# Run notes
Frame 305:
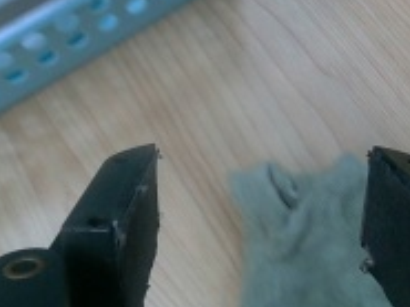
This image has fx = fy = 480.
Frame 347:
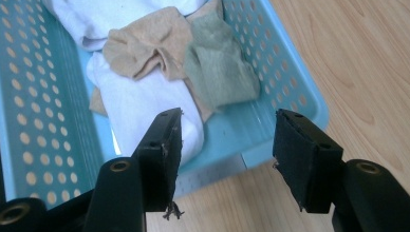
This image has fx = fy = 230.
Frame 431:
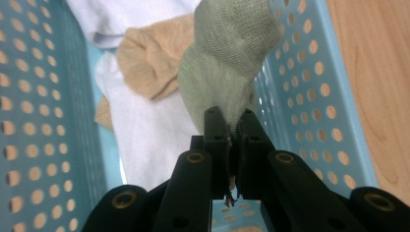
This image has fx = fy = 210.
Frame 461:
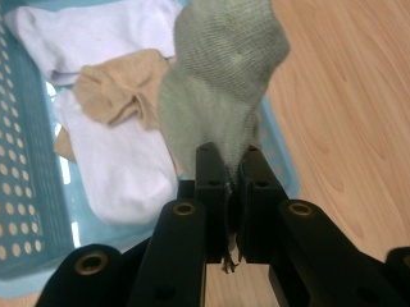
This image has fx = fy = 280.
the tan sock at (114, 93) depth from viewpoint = 258 millimetres
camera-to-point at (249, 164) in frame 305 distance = 213 millimetres
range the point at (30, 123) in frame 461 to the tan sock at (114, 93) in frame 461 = 88 millimetres
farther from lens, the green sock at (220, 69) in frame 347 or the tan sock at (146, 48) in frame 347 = the tan sock
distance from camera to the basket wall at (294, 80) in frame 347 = 171 millimetres
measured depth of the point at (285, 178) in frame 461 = 207 millimetres
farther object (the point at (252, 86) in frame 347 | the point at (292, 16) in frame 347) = the point at (292, 16) in frame 347
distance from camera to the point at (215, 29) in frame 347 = 192 millimetres
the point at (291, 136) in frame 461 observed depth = 301 millimetres
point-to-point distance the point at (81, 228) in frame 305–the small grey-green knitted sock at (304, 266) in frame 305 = 128 millimetres
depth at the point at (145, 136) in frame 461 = 259 millimetres
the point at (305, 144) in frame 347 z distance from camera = 75 millimetres
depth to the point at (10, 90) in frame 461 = 249 millimetres
